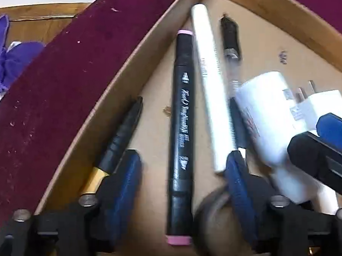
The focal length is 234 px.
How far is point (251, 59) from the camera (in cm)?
19.9
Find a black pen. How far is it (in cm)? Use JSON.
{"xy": [231, 39], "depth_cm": 19.0}
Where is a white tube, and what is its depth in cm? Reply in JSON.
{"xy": [209, 79], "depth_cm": 15.7}
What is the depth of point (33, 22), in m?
0.47
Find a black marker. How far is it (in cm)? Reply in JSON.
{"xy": [182, 121], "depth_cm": 13.5}
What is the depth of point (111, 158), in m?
0.12
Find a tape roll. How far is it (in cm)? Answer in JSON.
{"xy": [223, 235], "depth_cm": 11.8}
